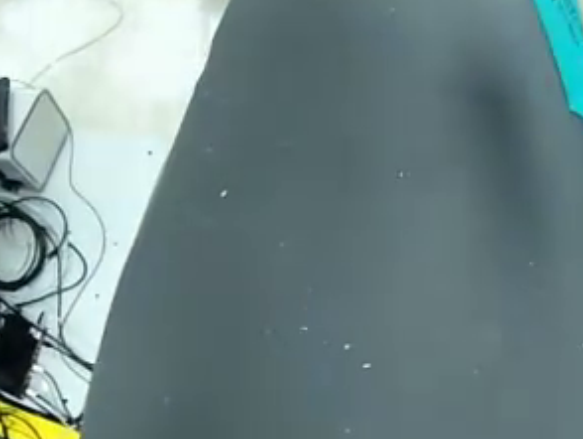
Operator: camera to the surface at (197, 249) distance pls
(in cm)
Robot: About 34.6 cm.
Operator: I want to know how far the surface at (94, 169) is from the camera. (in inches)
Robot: About 42.4 in.
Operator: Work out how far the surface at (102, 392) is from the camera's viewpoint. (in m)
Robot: About 0.291 m.
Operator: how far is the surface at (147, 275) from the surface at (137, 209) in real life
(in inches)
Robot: About 30.3 in.
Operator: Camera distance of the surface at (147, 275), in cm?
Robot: About 33.3 cm.
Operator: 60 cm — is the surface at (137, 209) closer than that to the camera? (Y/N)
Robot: N.
